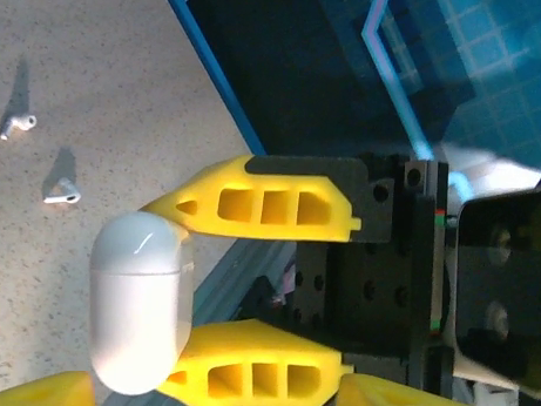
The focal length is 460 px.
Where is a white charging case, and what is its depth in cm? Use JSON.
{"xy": [141, 258], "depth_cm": 10.2}
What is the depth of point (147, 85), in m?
0.536
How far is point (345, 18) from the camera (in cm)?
61.9
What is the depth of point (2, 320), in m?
0.313
